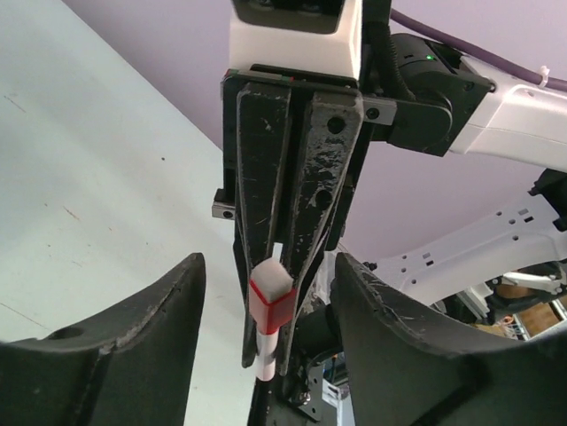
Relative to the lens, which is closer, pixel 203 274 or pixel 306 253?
pixel 203 274

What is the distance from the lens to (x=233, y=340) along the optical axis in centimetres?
44.8

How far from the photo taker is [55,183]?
1.254 ft

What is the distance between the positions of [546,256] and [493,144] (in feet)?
0.553

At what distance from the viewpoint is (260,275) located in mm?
130

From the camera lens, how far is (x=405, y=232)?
2.586ft

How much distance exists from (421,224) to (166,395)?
74.6 cm

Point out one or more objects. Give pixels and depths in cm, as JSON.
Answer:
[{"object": "red cap", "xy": [270, 306], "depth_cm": 12.8}]

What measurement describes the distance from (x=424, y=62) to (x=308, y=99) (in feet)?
0.401

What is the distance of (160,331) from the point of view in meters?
0.087

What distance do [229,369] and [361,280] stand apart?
1.164 ft

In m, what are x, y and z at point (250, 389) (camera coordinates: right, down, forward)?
(-0.037, 0.197, 0.424)

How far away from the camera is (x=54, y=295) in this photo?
0.320 metres

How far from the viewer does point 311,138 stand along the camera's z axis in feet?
0.528

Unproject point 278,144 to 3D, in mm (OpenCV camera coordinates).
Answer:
(-2, -29, 163)

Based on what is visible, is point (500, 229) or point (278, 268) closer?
point (278, 268)

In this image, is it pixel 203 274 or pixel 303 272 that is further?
pixel 303 272

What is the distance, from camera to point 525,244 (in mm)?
373
